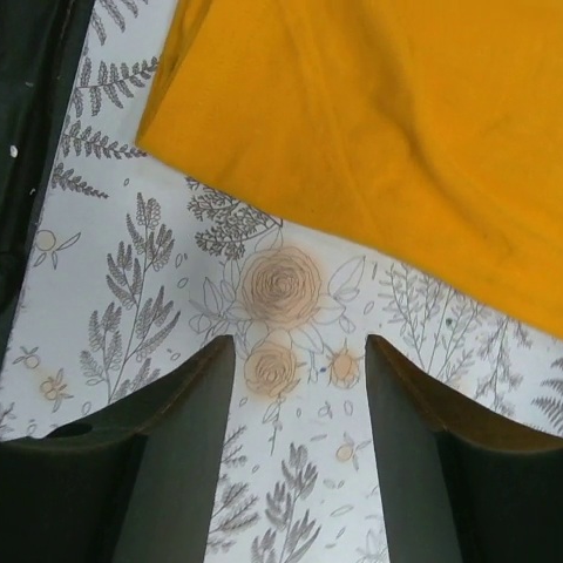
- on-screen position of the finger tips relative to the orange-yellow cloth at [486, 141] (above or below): Below.
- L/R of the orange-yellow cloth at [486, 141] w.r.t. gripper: Right.
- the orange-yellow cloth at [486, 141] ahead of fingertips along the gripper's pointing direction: 5.0 inches.
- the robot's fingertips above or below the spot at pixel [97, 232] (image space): Below.
